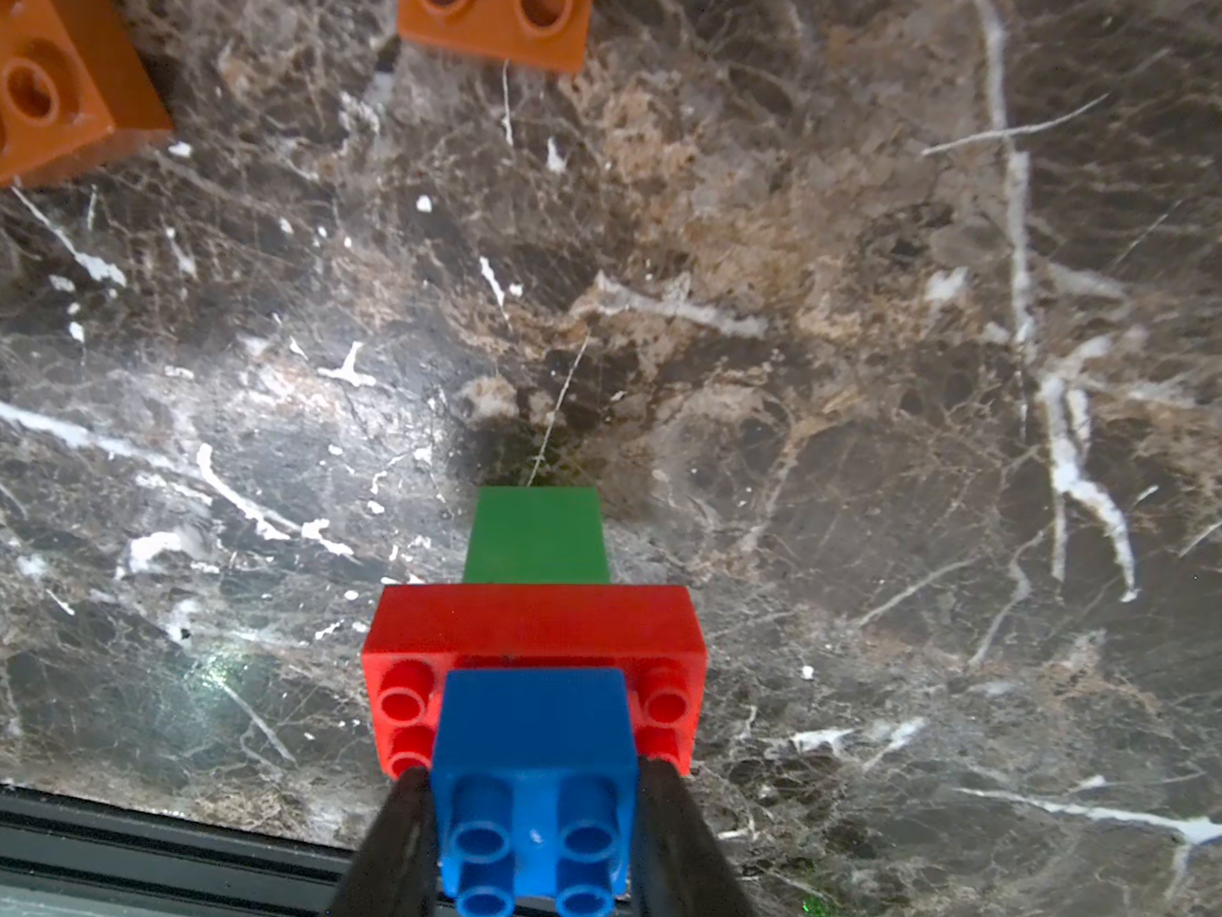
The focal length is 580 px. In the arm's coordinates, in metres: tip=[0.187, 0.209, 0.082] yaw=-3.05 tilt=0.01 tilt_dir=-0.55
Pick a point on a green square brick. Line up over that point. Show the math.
Green square brick: pixel (537, 529)
Where the gripper would land: (543, 794)
Offset right in the image ≈ -0.003 m
Offset up in the image ≈ 0.013 m
Image right, in the arm's axes = (cos(yaw), sin(yaw)) = (cos(-3.05), sin(-3.05)) = (-0.996, -0.091)
Image up, in the arm's axes = (-sin(yaw), cos(yaw)) = (0.091, -0.996)
Move = offset right × image right + offset up × image up = -0.003 × (-0.996, -0.091) + 0.013 × (0.091, -0.996) = (0.004, -0.013) m
Goal = tip + move = (0.187, 0.209) + (0.004, -0.013) = (0.191, 0.196) m
Distance to move = √(0.004² + (-0.013)²) = 0.014 m
Lined up before the move (within 0.02 m)? 0.014 < 0.02, so yes
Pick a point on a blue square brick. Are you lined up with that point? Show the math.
Blue square brick: pixel (532, 756)
Where the gripper would land: (543, 794)
Offset right in the image ≈ -0.002 m
Offset up in the image ≈ 0.012 m
Image right, in the arm's axes = (cos(yaw), sin(yaw)) = (cos(-3.05), sin(-3.05)) = (-0.996, -0.091)
Image up, in the arm's axes = (-sin(yaw), cos(yaw)) = (0.091, -0.996)
Move = offset right × image right + offset up × image up = -0.002 × (-0.996, -0.091) + 0.012 × (0.091, -0.996) = (0.003, -0.012) m
Goal = tip + move = (0.187, 0.209) + (0.003, -0.012) = (0.190, 0.197) m
Distance to move = √(0.003² + (-0.012)²) = 0.012 m
Lined up (within 0.02 m)? 0.012 < 0.02, so yes
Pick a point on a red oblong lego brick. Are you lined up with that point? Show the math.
Red oblong lego brick: pixel (439, 627)
Where the gripper would land: (543, 794)
Offset right in the image ≈ -0.020 m
Offset up in the image ≈ 0.014 m
Image right, in the arm's axes = (cos(yaw), sin(yaw)) = (cos(-3.05), sin(-3.05)) = (-0.996, -0.091)
Image up, in the arm's axes = (-sin(yaw), cos(yaw)) = (0.091, -0.996)
Move = offset right × image right + offset up × image up = -0.020 × (-0.996, -0.091) + 0.014 × (0.091, -0.996) = (0.021, -0.012) m
Goal = tip + move = (0.187, 0.209) + (0.021, -0.012) = (0.208, 0.197) m
Distance to move = √(0.021² + (-0.012)²) = 0.024 m
Lined up (within 0.02 m)? 0.024 ≥ 0.02, so no
